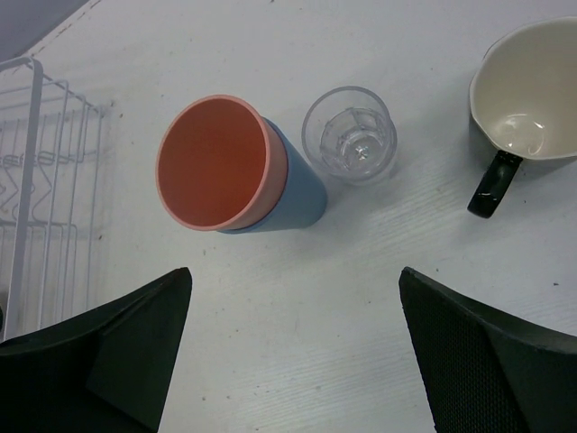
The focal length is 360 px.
Prompt: Which has the lower depth value, the point at x=109, y=354 or the point at x=21, y=241? Answer in JSON.
Response: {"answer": "point at x=109, y=354"}

Prompt: Work out how far the point at x=72, y=396 is from the camera's viewpoint. Measure in centimeters. Answer in JSON.
Response: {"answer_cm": 7.0}

Prompt: Pick the nearer of the point at x=384, y=329 and the point at x=269, y=208. Answer in JSON.
Response: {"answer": "point at x=269, y=208"}

Prompt: For this image, determine the depth of the point at x=246, y=269. Measure in centimeters. Answer in JSON.
Response: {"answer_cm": 38.3}

Prompt: What distance separates the point at x=311, y=96 from the camera? Measure in centimeters. Answer in JSON.
Response: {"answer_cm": 37.4}

